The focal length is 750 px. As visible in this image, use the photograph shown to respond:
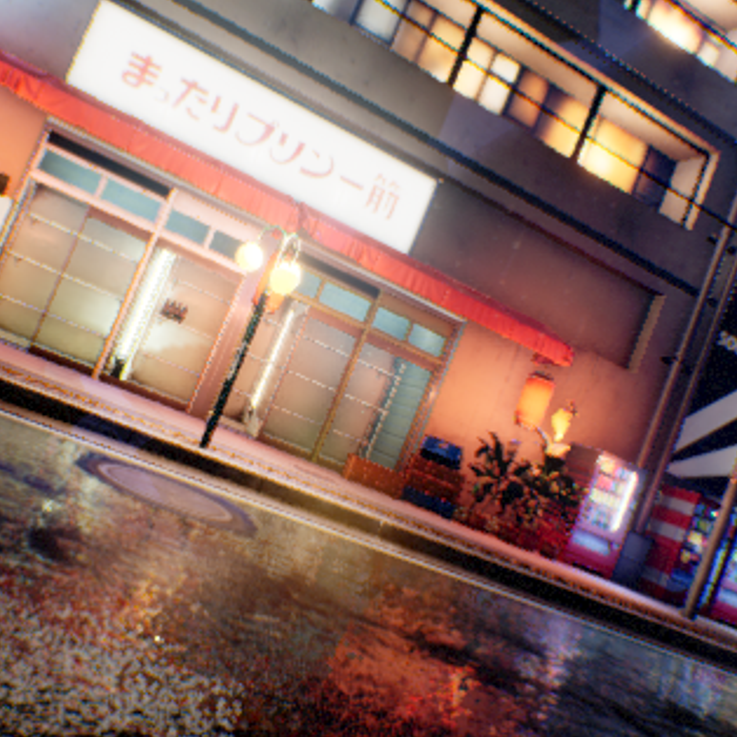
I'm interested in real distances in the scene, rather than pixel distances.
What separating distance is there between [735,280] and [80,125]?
12257 mm

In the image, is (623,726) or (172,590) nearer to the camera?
(172,590)

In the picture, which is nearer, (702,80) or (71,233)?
(71,233)

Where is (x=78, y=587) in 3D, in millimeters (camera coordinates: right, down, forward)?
(-1085, 815, 2696)

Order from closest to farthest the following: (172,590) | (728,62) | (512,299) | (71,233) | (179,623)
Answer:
(179,623), (172,590), (71,233), (512,299), (728,62)

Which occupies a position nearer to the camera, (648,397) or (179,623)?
(179,623)

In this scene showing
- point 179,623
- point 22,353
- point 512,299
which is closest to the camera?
point 179,623

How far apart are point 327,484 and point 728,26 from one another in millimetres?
13499

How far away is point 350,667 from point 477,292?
34.3 feet

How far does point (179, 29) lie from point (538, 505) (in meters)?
9.64

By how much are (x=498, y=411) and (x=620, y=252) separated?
386 cm

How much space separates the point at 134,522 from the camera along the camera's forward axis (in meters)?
4.07

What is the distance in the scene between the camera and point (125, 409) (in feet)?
26.5

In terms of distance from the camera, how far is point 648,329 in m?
15.0

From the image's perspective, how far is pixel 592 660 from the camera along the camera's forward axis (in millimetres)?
5992

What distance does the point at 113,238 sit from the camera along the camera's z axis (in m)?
12.6

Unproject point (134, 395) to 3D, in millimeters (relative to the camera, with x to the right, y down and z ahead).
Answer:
(-3547, 407, 10966)

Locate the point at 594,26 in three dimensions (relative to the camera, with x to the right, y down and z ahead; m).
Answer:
(3.98, -6.15, 13.95)

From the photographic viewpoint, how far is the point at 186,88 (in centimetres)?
1132

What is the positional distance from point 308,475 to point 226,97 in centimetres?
615

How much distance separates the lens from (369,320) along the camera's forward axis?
1273cm

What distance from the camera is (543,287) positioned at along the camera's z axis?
14.3 meters

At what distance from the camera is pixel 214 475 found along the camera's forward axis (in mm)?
7094
